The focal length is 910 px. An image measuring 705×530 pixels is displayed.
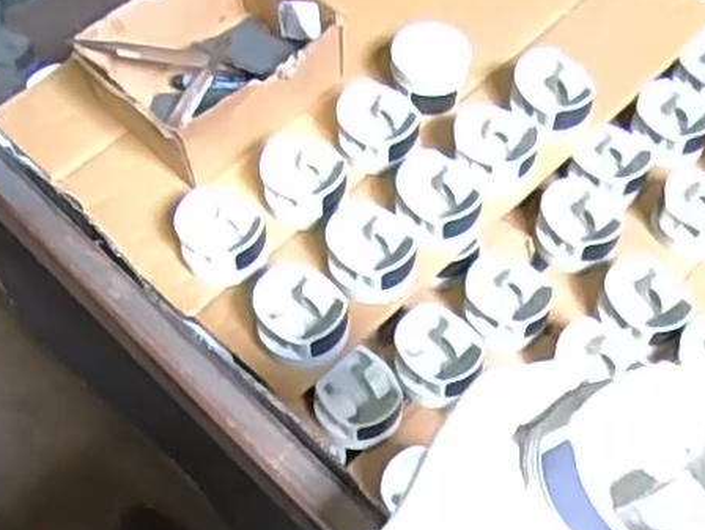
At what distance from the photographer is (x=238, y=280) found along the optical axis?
79.2cm

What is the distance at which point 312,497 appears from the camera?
0.40 meters

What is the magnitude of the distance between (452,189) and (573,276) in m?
0.14

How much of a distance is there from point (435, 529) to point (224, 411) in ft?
0.39

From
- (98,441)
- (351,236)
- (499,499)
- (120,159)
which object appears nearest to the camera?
(499,499)

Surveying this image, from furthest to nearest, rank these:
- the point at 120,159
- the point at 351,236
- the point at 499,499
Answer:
the point at 120,159 > the point at 351,236 > the point at 499,499

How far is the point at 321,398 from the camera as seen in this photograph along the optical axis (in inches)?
29.75

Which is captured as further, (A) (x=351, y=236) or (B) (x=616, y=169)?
(B) (x=616, y=169)

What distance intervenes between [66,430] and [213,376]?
77.7 cm

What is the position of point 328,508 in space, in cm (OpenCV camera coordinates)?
(-1.1, 10.7, 39.8)

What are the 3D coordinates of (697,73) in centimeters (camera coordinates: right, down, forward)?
(35.5, -19.8, 94.7)

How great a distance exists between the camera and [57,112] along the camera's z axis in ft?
2.99

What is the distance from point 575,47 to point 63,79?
52.0cm

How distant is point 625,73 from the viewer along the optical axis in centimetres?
91.8

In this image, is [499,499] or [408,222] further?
[408,222]

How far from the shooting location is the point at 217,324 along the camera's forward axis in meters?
0.78

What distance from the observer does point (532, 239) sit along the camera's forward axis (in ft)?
2.86

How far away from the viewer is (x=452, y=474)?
1.171ft

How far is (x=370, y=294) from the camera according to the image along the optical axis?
76.5cm

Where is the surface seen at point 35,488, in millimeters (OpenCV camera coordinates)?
(-386, 272, 1093)

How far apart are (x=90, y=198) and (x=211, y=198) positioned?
0.416 ft

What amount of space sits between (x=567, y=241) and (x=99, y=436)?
62.8 cm
